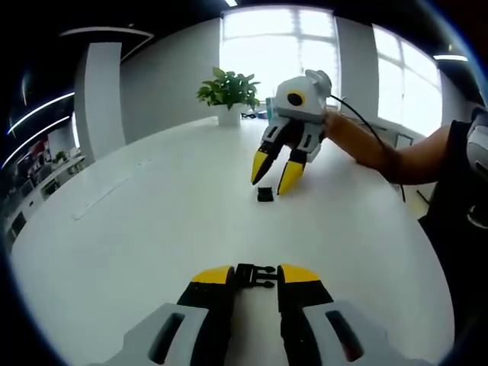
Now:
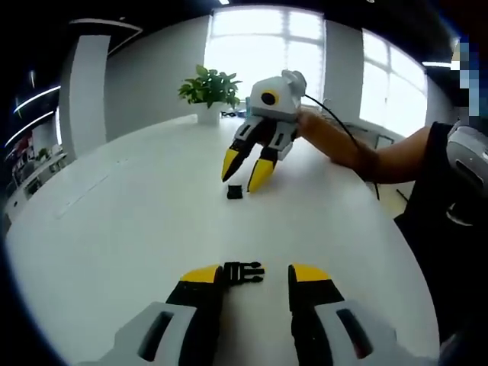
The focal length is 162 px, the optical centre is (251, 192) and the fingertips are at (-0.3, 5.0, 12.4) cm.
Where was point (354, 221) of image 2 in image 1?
[381, 223]
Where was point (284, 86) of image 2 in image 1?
[310, 86]
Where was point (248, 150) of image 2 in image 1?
[277, 152]
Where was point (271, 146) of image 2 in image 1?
[299, 148]
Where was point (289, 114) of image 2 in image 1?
[315, 115]
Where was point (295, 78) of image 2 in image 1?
[320, 78]
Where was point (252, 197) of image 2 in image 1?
[282, 199]
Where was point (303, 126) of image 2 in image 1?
[329, 127]
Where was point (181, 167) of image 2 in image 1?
[205, 169]
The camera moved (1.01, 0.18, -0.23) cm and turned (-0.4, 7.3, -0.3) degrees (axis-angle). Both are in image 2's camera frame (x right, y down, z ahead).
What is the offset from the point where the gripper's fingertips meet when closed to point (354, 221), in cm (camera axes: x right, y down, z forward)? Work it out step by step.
Match in image 1: (381, 223)
Lens distortion: too large to triangulate
Depth ≈ 18.5 cm
Right of the camera ≈ 13.9 cm
Down from the camera ≈ 3.9 cm
From the fingertips = (right, down, depth) − fingertips = (13.9, 3.9, 18.5) − (-0.3, 5.0, 12.4) = (14.2, -1.1, 6.1) cm
Between the fingers? no
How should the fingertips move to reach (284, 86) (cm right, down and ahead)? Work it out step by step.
Match in image 1: (310, 86)
Lens distortion: too large to triangulate
Depth ≈ 19.4 cm
Right of the camera ≈ 4.8 cm
Down from the camera ≈ -15.3 cm
From the fingertips = (right, down, depth) − fingertips = (4.8, -15.3, 19.4) − (-0.3, 5.0, 12.4) = (5.1, -20.3, 7.0) cm
Between the fingers? no
